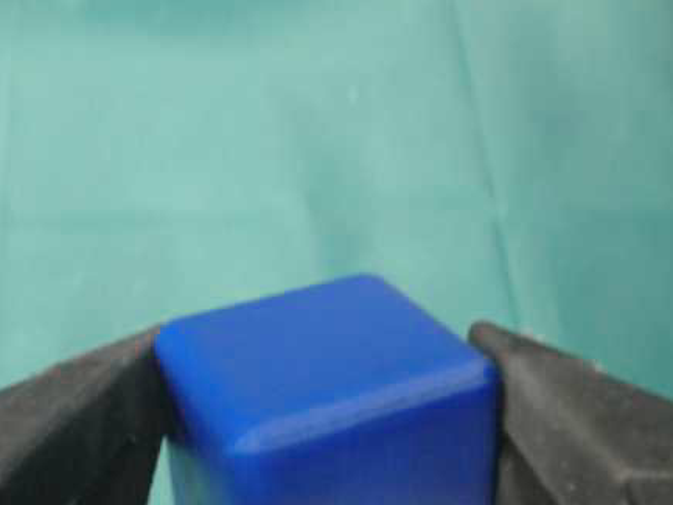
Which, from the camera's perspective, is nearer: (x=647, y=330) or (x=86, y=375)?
(x=86, y=375)

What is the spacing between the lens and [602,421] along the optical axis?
4.07 inches

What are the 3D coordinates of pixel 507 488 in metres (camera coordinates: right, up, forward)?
(0.023, -0.032, 0.135)

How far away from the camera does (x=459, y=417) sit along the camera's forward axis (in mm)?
136

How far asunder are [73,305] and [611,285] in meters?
0.244

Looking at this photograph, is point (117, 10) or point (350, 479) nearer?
point (350, 479)

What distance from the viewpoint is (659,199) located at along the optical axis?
1.633 ft

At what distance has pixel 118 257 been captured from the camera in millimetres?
442

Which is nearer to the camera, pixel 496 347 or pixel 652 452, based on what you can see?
pixel 652 452

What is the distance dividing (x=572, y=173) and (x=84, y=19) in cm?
25.0

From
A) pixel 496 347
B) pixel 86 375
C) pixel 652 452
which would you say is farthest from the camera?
pixel 496 347

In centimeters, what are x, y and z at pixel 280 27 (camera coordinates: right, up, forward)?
(-2.8, 11.3, 51.4)

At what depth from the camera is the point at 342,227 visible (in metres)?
0.465

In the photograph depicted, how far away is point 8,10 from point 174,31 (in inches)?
3.17

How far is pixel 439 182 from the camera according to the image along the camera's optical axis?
1.588 ft

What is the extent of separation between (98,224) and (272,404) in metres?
0.337

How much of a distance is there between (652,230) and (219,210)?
0.207 metres

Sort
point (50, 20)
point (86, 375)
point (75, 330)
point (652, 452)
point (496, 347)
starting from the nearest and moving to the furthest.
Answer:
point (652, 452)
point (86, 375)
point (496, 347)
point (75, 330)
point (50, 20)

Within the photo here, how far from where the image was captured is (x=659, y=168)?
0.506 m

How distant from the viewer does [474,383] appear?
0.444ft

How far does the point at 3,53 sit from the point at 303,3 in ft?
0.493

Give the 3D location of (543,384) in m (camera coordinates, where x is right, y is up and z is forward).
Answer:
(0.024, -0.016, 0.119)

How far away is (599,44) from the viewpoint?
53.7cm
